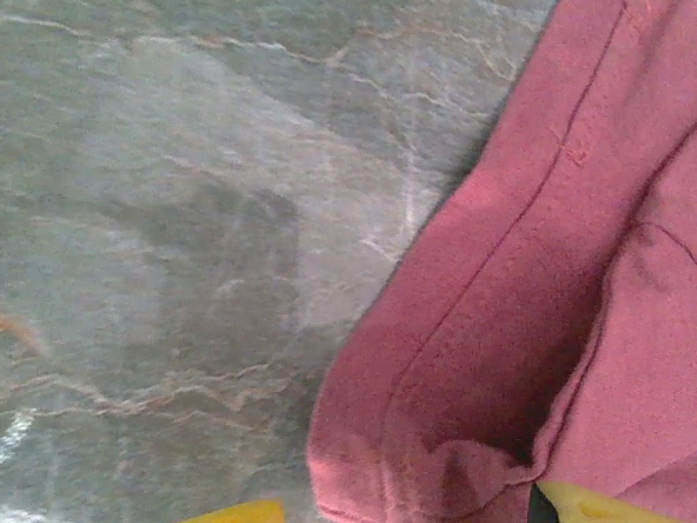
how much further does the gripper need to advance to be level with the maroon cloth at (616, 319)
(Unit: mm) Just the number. 53
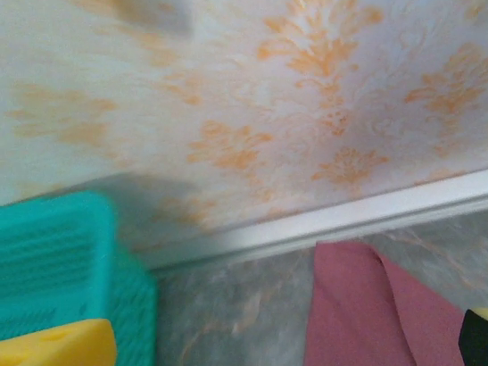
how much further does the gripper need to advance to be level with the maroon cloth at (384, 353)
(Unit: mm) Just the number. 101
